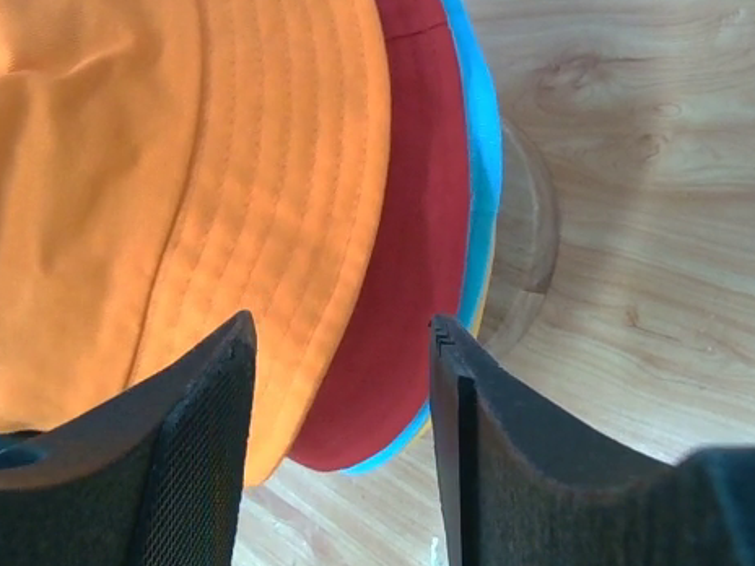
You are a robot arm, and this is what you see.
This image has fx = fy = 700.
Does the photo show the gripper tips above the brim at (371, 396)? yes
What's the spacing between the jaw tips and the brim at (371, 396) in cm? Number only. 8.3
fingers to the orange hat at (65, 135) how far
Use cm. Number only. 9.8
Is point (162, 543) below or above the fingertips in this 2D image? below
